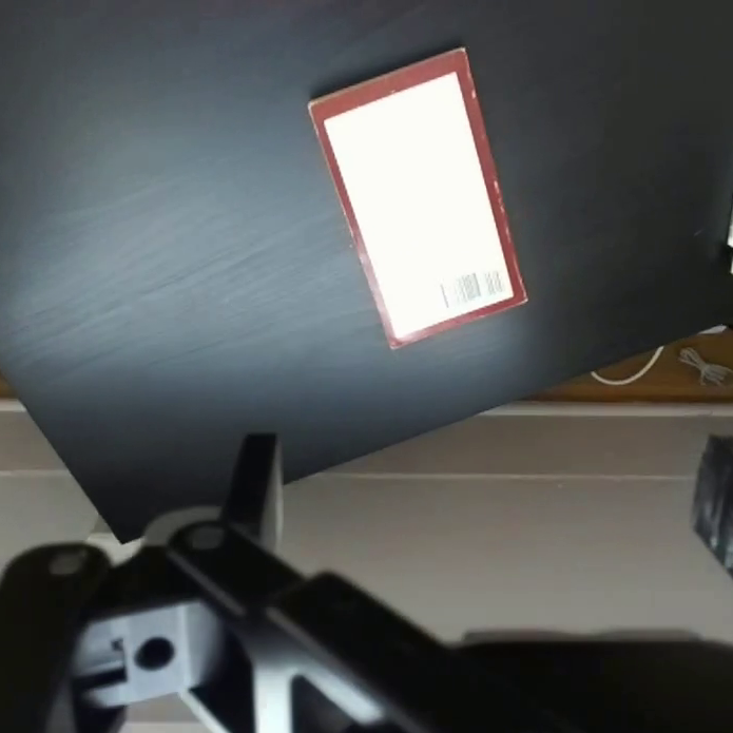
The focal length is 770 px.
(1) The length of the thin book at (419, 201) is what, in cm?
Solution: 19cm.
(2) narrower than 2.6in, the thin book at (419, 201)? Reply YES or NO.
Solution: NO.
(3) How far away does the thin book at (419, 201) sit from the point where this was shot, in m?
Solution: 0.55m.
